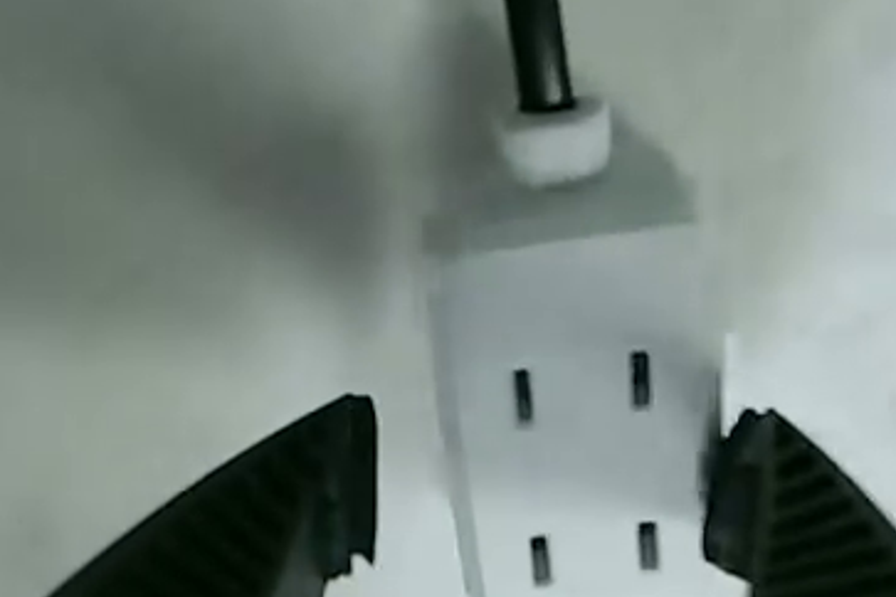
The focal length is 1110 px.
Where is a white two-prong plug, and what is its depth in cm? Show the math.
Location: (578, 336)
Opposite edges: (435, 370), (719, 329)
Apparent size = √((719 − 435)² + (370 − 329)²) = 287 px
Actual size ≈ 3.0 cm
Depth = focal length × actual size / apparent size = 1110 × 3.0 / 287 = 11.6 cm
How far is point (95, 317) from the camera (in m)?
0.133
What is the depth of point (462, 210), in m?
0.117
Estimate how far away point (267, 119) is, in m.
0.122
